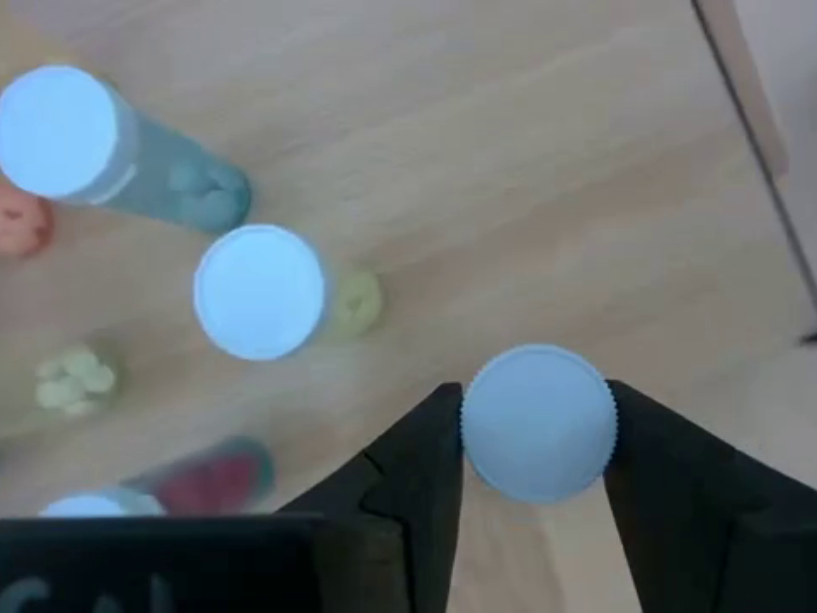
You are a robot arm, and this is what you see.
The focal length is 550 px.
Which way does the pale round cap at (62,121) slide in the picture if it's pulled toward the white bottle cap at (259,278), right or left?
right
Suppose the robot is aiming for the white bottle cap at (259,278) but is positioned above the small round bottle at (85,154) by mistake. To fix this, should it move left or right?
right
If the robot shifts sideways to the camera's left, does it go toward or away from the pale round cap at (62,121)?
toward
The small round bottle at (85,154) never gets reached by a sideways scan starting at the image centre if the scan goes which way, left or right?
right
